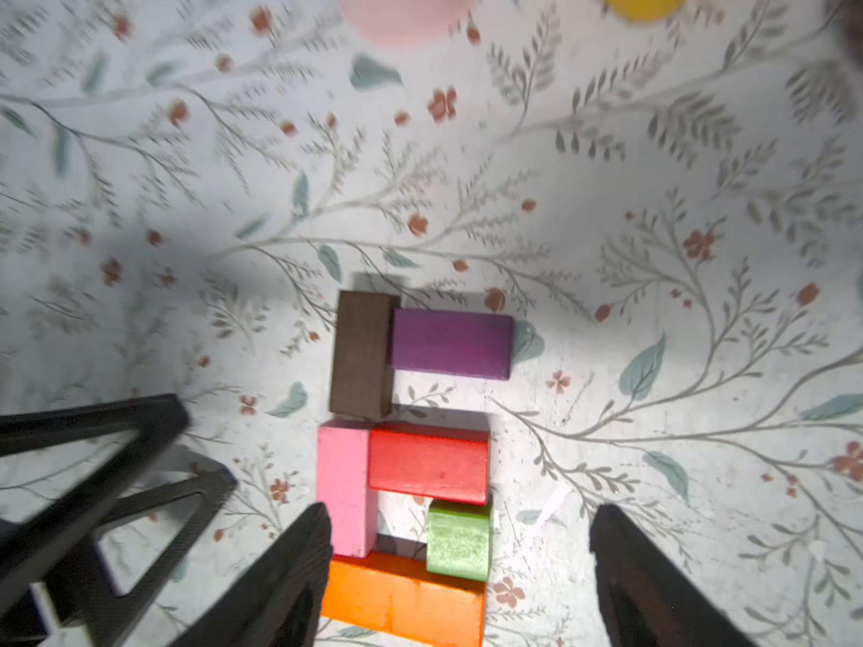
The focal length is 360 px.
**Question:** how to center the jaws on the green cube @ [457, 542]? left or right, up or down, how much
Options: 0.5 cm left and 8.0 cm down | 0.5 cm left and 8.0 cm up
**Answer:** 0.5 cm left and 8.0 cm down

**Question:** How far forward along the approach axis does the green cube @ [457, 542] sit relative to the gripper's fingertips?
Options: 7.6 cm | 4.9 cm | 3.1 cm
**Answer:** 4.9 cm

